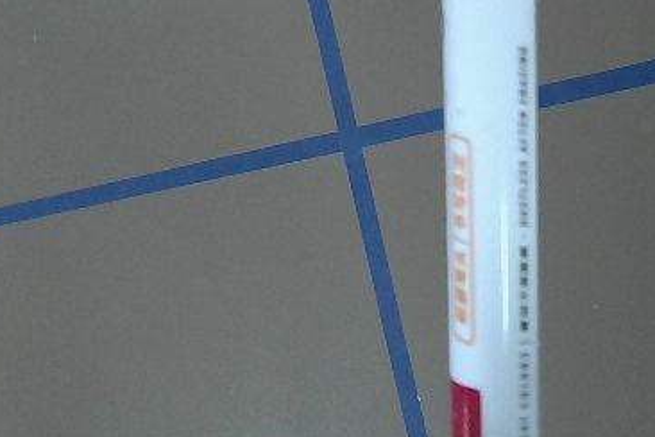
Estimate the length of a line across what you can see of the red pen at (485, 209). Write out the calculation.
Real size ≈ 1.4 cm
Edges: (447, 210), (538, 209)
Apparent size = √((538 - 447)² + (210 - 209)²) = 91 px
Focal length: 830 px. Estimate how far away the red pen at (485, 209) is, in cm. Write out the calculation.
Depth = focal length × real size / apparent size = 830 × 1.4 / 91 = 12.8 cm
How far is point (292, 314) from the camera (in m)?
0.42
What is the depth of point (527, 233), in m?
0.12
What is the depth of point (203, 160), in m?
0.43
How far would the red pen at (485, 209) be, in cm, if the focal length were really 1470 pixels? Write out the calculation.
Depth = focal length × real size / apparent size = 1470 × 1.4 / 91 = 22.6 cm
